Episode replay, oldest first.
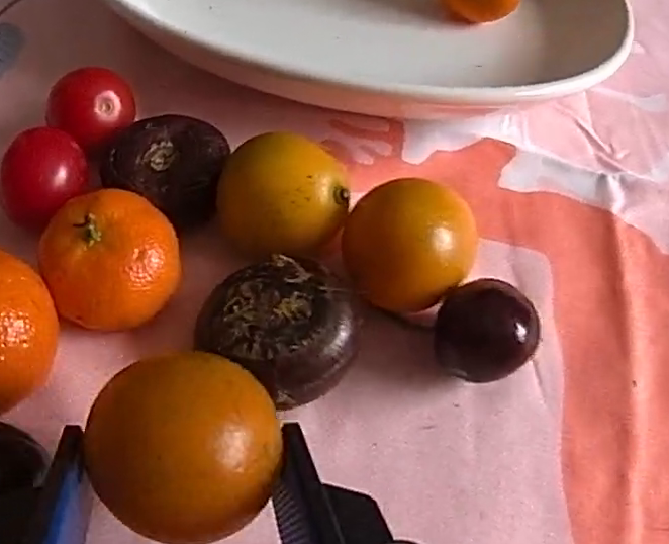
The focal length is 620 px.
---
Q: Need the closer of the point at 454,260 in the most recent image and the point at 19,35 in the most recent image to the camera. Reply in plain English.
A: Comparing how far the point at 454,260 in the most recent image and the point at 19,35 in the most recent image are from the camera, the nearer is the point at 454,260 in the most recent image.
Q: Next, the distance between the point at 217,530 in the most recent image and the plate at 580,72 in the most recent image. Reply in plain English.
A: A straight line from the point at 217,530 in the most recent image to the plate at 580,72 in the most recent image would be 19.6 cm long.
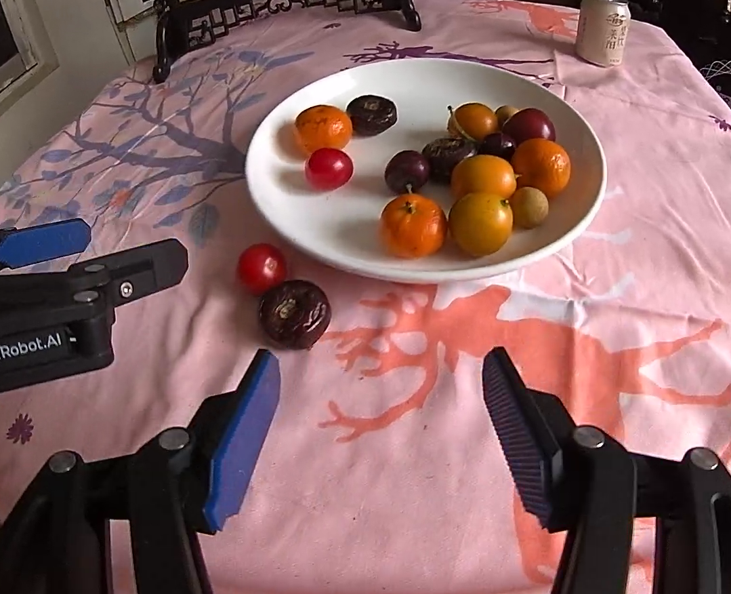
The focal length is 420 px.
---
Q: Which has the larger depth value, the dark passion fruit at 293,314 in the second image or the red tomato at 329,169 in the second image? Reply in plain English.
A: Measured from the camera, the farther of the dark passion fruit at 293,314 in the second image and the red tomato at 329,169 in the second image is the red tomato.
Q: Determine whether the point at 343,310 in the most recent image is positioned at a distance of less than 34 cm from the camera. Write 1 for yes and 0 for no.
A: 1
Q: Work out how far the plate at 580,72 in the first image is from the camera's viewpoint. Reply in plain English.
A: Along the camera's viewing axis, the plate at 580,72 in the first image is 21.0 cm out.
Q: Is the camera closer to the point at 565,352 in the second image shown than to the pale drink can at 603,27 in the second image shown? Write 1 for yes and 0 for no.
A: 1
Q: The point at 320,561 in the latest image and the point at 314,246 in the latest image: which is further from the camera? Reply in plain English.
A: Of the point at 320,561 in the latest image and the point at 314,246 in the latest image, the one farther from the camera is the point at 314,246 in the latest image.
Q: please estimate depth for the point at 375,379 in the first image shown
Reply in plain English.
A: The point at 375,379 in the first image shown appears at a camera distance of 16.4 cm.
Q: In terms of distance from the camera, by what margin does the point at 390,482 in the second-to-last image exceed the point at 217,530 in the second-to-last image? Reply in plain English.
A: Behind the point at 217,530 in the second-to-last image, at a greater camera distance, sits the point at 390,482 in the second-to-last image, by 4.9 cm.
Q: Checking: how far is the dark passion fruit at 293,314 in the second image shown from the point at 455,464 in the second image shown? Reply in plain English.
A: The direct distance between the dark passion fruit at 293,314 in the second image shown and the point at 455,464 in the second image shown works out to 11.1 cm.
